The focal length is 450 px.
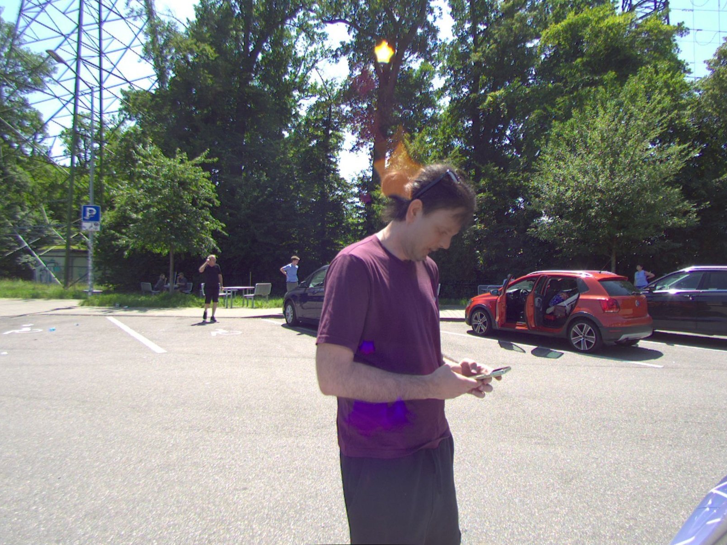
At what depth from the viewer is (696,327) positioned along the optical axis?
9289 mm

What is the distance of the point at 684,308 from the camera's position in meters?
9.41

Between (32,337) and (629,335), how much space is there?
11.8 m

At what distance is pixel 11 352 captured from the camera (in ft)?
25.3

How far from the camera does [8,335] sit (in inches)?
379

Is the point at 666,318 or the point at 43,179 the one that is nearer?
the point at 666,318

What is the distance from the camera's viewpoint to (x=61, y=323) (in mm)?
11866

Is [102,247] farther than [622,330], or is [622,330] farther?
[102,247]

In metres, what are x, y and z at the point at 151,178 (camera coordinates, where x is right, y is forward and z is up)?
(-8.90, 18.84, 3.79)

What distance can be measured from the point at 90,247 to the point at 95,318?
2129 centimetres

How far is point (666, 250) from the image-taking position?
20016mm

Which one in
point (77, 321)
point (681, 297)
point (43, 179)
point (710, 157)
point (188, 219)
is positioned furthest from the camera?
point (43, 179)

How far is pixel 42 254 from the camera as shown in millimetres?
38052

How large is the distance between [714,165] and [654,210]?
8.41 m

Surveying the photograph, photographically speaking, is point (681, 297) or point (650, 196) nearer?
point (681, 297)

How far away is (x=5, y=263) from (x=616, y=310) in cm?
5405

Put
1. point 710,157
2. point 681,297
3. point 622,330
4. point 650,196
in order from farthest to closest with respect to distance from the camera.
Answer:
point 710,157 > point 650,196 > point 681,297 > point 622,330

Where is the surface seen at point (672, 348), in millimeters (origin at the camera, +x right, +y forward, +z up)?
(5896, 8627, -1386)

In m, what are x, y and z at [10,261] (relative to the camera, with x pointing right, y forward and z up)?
(-35.00, 44.72, 1.09)

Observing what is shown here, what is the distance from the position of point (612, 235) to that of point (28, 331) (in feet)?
63.7

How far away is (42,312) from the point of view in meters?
14.3

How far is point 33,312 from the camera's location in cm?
1421

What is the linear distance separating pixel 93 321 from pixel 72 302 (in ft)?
24.2
